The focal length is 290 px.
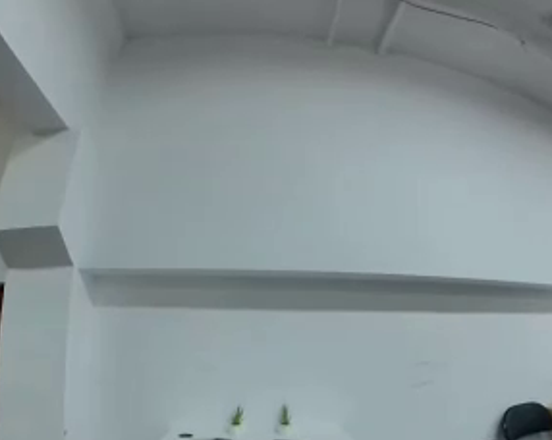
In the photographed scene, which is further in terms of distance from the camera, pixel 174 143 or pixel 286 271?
pixel 174 143

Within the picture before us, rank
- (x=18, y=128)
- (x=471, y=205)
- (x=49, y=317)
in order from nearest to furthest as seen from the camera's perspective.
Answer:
(x=49, y=317)
(x=18, y=128)
(x=471, y=205)

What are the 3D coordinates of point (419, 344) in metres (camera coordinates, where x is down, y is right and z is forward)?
(0.605, 0.759, 1.337)

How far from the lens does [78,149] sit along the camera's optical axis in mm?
1236

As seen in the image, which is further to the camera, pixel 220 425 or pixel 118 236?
pixel 118 236

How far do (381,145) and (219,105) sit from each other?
90.8 cm

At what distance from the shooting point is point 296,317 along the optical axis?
4.357ft

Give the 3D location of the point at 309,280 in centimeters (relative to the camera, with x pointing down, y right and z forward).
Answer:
(29.4, 16.9, 141.2)

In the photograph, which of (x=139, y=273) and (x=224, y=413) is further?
(x=139, y=273)

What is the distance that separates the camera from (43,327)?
3.289 feet

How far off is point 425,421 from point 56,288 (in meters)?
1.923

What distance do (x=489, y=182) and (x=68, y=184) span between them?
226.4 cm

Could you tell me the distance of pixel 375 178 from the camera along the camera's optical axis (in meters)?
1.519

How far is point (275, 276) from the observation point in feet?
4.550

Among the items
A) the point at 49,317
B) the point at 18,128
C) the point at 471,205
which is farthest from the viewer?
the point at 471,205

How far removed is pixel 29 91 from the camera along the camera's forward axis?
103.0cm

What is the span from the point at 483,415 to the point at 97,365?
2.093 meters

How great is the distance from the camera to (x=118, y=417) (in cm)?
103.0

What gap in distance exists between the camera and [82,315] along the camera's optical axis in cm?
114.0

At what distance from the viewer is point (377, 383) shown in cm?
123.4

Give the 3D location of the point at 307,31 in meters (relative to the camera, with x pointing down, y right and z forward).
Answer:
(-1.307, 0.228, 1.963)

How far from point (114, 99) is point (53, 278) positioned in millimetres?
1100

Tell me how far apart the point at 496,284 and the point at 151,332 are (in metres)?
1.897
